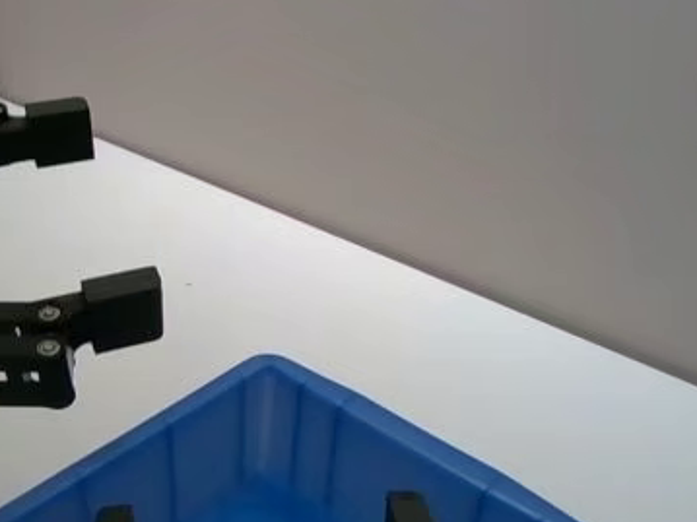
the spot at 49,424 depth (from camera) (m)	0.412
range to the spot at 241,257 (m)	0.593
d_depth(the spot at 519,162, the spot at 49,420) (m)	0.124
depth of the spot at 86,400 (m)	0.434
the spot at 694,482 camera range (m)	0.431
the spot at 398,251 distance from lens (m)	0.619
